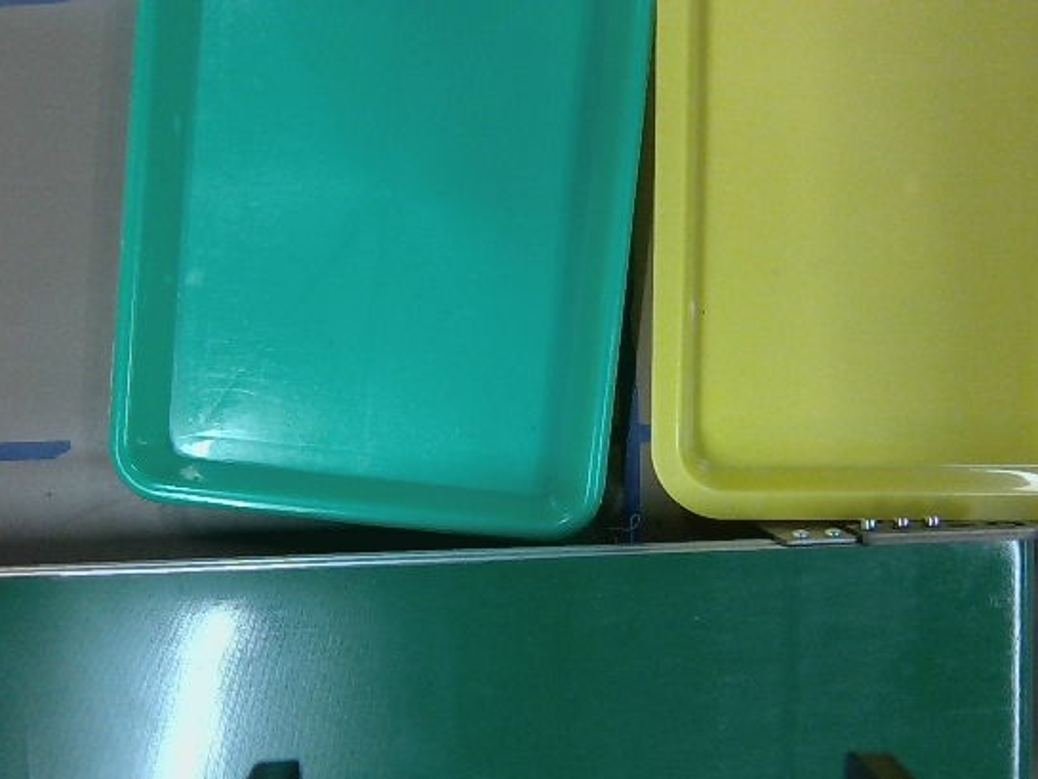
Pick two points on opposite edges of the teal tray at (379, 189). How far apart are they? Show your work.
Real size: about 25.0 cm
Opposite edges: (124, 234), (626, 271)
Size in pixels = sqrt((626 - 124)^2 + (271 - 234)^2) = 503 px
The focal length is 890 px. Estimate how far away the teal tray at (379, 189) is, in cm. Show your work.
Distance from the camera = focal length * real size / size in pixels = 890 * 25.0 / 503 = 44.2 cm
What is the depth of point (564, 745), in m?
0.408
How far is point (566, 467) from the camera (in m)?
0.457
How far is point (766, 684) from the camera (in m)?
0.402
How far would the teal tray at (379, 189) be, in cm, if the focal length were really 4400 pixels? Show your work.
Distance from the camera = focal length * real size / size in pixels = 4400 * 25.0 / 503 = 218.7 cm
